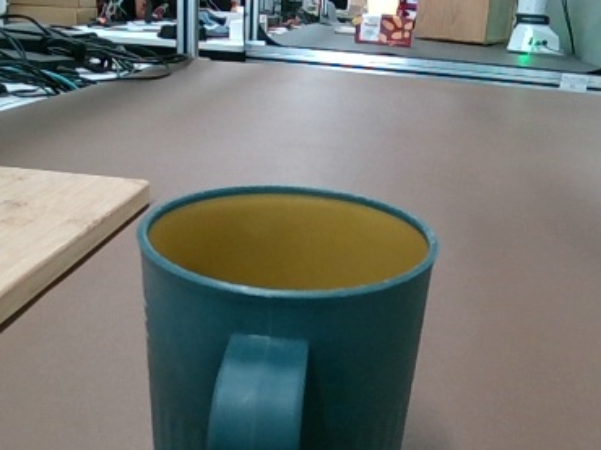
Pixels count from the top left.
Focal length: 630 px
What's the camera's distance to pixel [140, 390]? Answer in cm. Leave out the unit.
25.5
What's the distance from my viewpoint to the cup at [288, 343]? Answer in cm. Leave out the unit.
13.6
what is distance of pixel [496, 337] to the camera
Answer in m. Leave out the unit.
0.315
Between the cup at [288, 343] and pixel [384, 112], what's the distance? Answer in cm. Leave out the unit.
83.3
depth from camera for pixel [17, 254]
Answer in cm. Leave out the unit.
33.3
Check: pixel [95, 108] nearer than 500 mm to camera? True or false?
false
